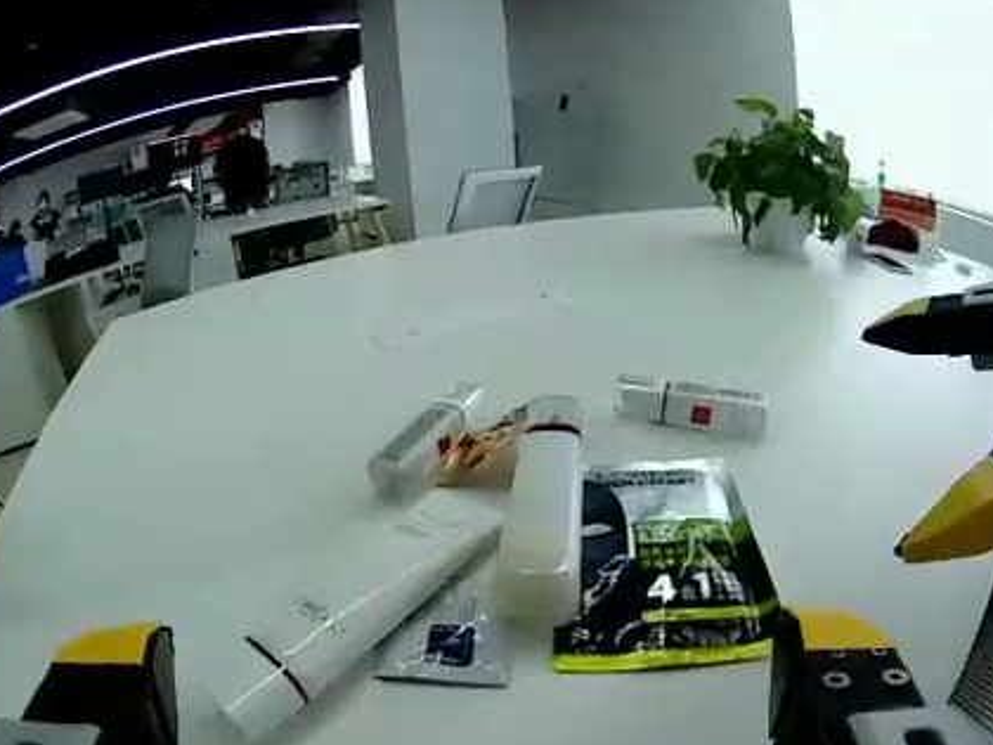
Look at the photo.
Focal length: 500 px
[request] Looking at the white bottle at pixel (540, 540), how wide is it?
[reply] Maybe 35 mm.
[request] I want to know how far the potted plant is from the camera.
[reply] Estimated at 784 mm.
